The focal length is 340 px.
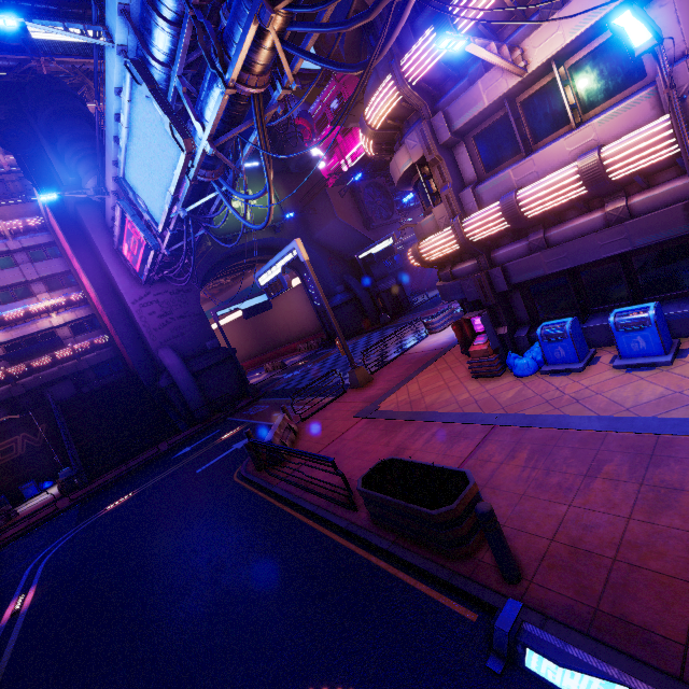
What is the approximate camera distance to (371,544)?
20.0ft

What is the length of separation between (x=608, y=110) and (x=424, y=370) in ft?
30.6

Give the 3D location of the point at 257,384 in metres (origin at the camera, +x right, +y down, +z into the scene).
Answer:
(-8.20, 3.82, 32.59)

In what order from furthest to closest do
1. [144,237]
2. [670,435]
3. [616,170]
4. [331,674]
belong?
[144,237] > [616,170] > [670,435] > [331,674]

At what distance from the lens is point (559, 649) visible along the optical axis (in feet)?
11.4

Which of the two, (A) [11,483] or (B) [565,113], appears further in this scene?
(A) [11,483]

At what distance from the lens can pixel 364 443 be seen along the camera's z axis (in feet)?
33.0

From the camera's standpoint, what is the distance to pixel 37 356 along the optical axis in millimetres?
31578

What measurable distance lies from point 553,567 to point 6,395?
135 feet

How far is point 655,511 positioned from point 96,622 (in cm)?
1085

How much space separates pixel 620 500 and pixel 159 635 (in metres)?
8.16

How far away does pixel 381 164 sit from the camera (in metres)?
44.8

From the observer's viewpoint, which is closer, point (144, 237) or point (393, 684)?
point (393, 684)

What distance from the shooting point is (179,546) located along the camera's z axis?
9.38 meters

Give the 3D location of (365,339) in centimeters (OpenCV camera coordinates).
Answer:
(185, -43, 3041)

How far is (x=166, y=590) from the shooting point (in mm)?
7703

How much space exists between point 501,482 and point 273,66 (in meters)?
20.4

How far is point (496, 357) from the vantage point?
33.7 feet

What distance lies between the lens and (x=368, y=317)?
118ft

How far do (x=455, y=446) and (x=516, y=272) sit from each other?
5603 millimetres

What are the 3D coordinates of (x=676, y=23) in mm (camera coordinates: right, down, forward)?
(6281, -6078, 6516)

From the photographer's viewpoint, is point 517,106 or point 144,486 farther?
point 144,486

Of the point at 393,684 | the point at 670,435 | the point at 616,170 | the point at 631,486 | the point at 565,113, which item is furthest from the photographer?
the point at 565,113
